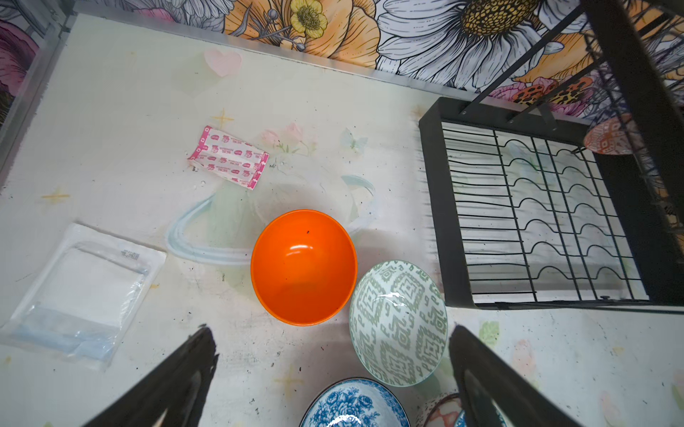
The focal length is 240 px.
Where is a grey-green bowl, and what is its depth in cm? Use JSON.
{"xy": [397, 321], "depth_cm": 31.3}
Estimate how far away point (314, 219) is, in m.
0.287
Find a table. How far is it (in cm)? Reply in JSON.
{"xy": [110, 110], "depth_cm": 30.4}
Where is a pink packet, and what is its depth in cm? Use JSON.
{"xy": [229, 157], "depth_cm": 32.4}
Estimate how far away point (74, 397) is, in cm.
22.3
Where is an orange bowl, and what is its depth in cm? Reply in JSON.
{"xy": [303, 266], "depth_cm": 30.3}
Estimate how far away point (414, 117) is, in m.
0.427
